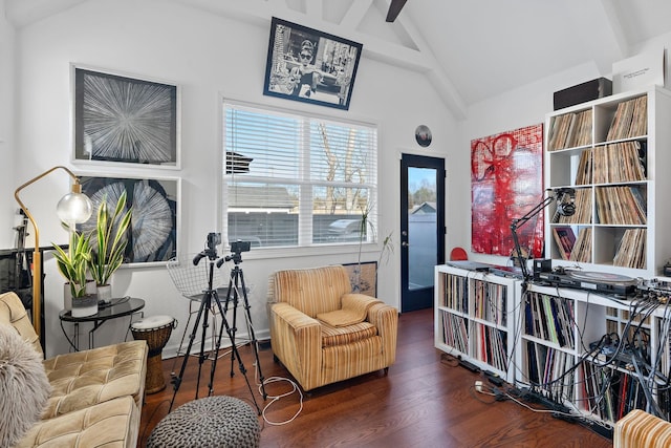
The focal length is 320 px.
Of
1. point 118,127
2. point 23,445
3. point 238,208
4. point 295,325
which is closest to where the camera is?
point 23,445

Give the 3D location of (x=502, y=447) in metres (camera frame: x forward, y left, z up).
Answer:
(1.83, -0.95, -1.27)

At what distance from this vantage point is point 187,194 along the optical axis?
3.08 m

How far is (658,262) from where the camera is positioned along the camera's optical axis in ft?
8.10

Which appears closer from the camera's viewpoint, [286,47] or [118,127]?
[118,127]

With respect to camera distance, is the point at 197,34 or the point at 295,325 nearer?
the point at 295,325

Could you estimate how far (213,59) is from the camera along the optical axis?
10.5 feet

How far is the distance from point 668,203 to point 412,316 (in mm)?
2754

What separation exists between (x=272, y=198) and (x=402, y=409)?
2.35 metres

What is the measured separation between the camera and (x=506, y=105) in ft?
13.7

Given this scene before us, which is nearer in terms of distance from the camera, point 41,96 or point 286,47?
point 41,96

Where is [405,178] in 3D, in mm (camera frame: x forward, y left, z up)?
(4398, -952, 615)

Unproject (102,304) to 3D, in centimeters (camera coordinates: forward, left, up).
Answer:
(251, 181, -63)

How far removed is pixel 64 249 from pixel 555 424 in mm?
3736

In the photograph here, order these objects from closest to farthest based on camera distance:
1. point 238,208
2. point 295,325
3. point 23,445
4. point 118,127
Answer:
point 23,445
point 295,325
point 118,127
point 238,208

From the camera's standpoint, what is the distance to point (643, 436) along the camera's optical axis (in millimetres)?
1224

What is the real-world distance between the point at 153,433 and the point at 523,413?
7.25 ft

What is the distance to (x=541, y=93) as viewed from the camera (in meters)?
3.81

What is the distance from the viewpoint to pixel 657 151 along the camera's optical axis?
245 centimetres

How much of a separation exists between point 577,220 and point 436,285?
53.4 inches

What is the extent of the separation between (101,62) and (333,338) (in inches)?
118

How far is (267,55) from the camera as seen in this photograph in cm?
337

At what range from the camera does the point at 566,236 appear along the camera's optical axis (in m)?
3.09
